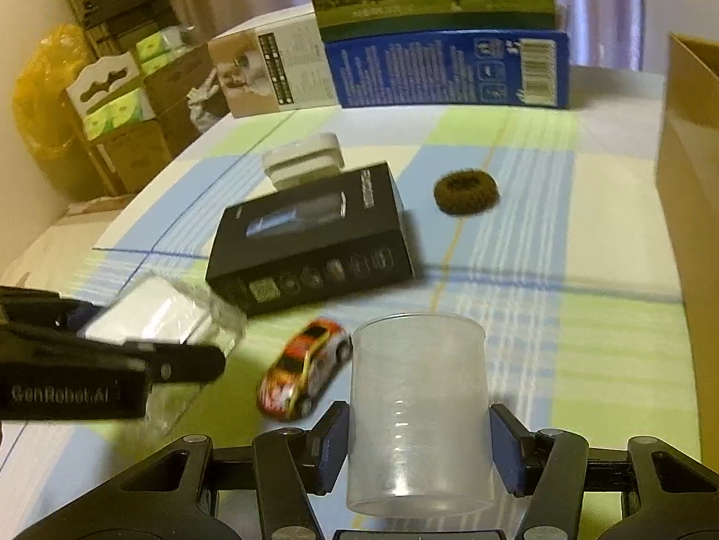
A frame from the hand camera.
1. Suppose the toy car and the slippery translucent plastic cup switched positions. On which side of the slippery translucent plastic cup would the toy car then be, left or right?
right
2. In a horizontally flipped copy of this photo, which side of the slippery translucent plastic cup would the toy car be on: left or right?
right
